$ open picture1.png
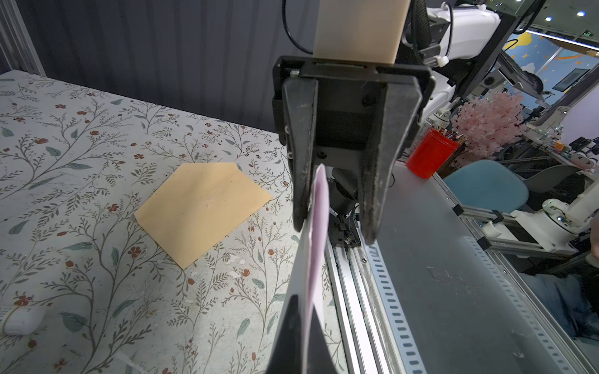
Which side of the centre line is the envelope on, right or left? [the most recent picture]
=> left
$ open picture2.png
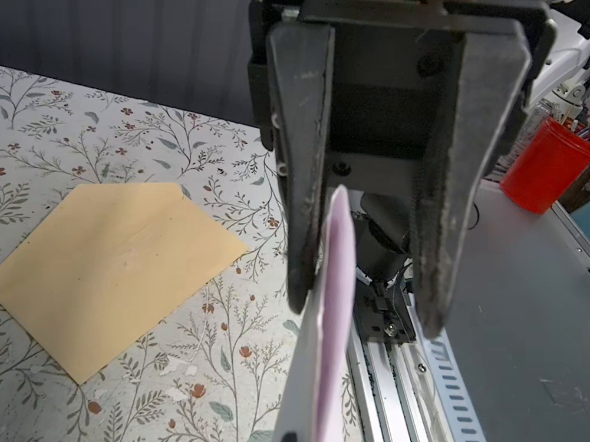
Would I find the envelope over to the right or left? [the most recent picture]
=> left
